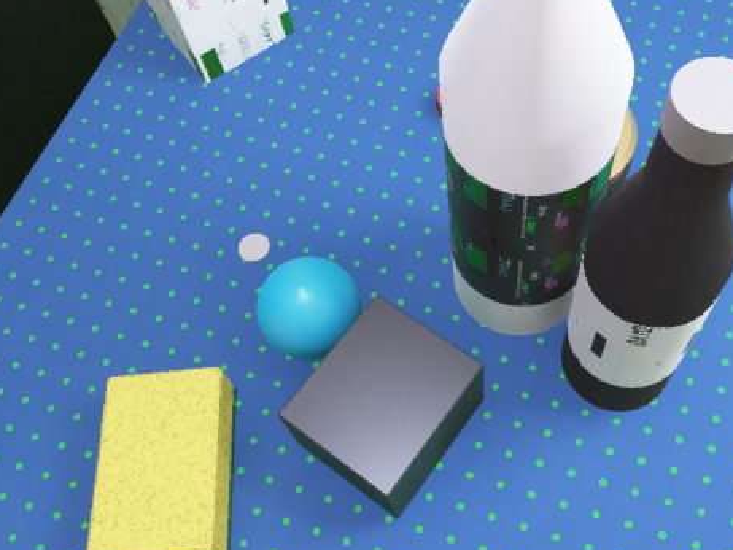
How far from the camera would you say the sponge located at (164, 471) is? [mm] No need to be exact. 420
Please tell me the depth of the box located at (385, 404) as seen from the camera. [mm] No need to be exact. 399
Determine whether pixel (159, 353) is located at a distance greater than 1100 millimeters from the camera. Reply YES or NO. NO.
Is the bottle located at (663, 240) more than 400 millimeters from where the picture was taken? Reply YES or NO. NO.
Which is further off, pixel (177, 471) or pixel (523, 135)? pixel (177, 471)
How far into the scene is the ball located at (307, 307), counting from the camera? [mm] No need to be exact. 428
